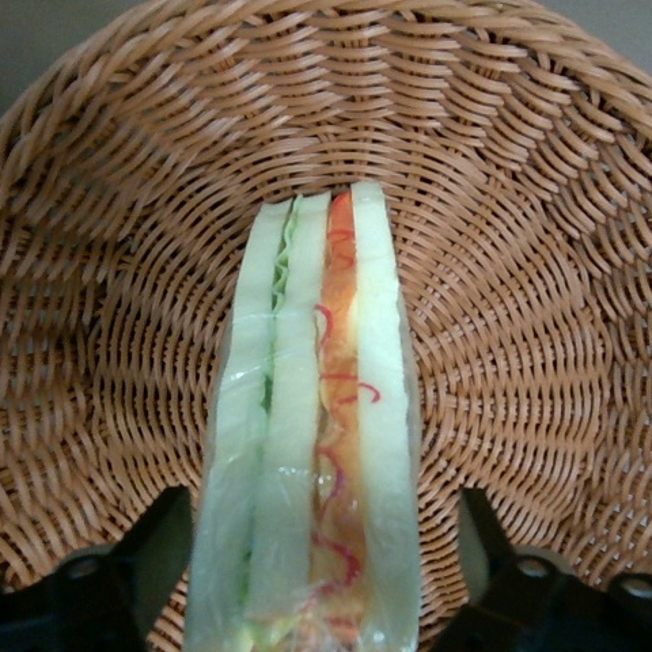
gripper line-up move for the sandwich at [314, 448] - 0.00 metres to the left, then 0.03 metres up
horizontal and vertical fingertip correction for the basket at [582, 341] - 0.10 metres to the right, then 0.04 metres up
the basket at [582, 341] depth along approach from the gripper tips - 0.06 metres
